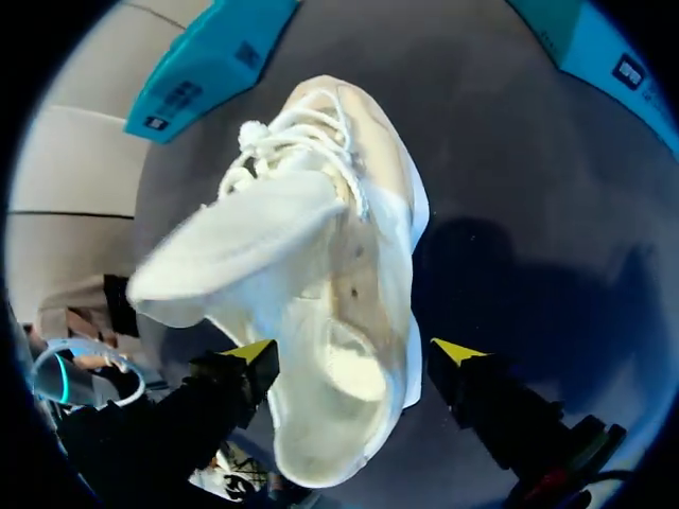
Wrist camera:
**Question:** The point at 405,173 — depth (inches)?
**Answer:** 5.0

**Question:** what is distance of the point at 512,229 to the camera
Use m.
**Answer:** 0.139

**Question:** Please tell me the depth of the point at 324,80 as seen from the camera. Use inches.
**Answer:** 5.0

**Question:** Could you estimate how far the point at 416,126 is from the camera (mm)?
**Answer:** 162

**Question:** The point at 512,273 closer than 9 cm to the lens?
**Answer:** No.

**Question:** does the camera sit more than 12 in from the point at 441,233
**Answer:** No.

